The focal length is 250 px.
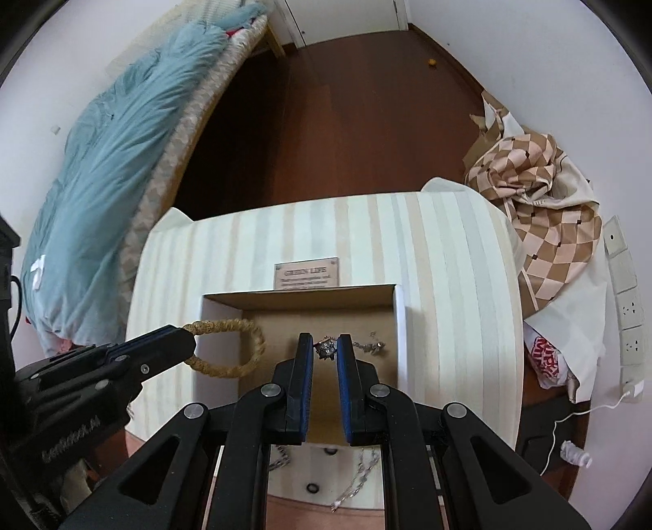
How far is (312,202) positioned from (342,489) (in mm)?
332

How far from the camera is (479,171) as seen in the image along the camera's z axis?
1.601ft

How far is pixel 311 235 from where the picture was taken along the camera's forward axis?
0.936 feet

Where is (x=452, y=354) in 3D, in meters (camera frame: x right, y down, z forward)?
(0.121, 0.072, 0.208)

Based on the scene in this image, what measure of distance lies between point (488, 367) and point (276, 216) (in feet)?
0.970

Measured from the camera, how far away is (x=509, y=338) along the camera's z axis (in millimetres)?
193

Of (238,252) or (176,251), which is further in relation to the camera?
(176,251)

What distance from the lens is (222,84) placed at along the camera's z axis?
2.248ft

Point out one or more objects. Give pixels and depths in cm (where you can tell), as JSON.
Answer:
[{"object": "striped table", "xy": [448, 265], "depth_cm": 23.3}, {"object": "cardboard box", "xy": [228, 299], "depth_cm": 22.8}, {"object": "tan beaded bracelet", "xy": [228, 350]}, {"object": "small silver chain", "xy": [368, 347]}]

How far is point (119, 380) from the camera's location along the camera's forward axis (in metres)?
0.080

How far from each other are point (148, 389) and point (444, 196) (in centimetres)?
49.1

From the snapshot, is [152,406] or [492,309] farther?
[152,406]

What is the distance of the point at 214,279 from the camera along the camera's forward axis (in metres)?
0.308

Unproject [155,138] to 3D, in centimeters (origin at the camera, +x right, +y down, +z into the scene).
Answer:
(-40.9, -33.9, 43.9)

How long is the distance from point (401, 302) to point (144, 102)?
0.786 metres

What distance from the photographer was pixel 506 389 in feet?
0.587

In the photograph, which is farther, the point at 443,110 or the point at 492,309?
the point at 443,110

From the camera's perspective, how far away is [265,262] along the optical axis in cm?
29.3
